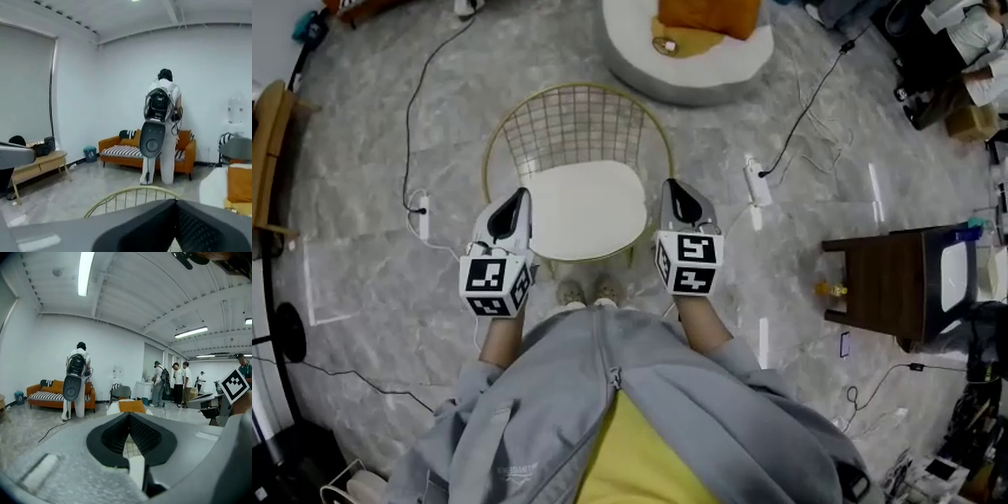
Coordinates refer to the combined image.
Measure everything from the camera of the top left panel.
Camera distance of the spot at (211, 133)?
approximately 79.1 inches

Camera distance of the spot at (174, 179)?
approximately 72.7 inches

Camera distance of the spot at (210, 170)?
approximately 74.1 inches

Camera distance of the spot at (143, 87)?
approximately 108.1 inches

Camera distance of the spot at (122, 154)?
approximately 90.8 inches

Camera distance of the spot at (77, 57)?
approximately 115.8 inches

